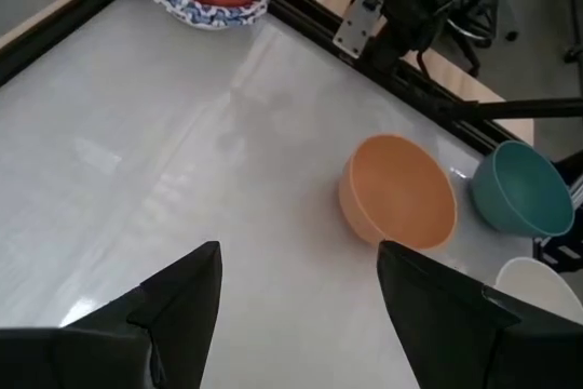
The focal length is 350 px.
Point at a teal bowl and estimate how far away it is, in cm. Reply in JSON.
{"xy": [519, 192], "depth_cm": 54.9}
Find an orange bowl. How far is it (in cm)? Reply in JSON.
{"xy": [397, 200], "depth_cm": 46.0}
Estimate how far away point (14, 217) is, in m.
0.314
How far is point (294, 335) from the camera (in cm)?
36.1
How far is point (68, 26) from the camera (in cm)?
41.2
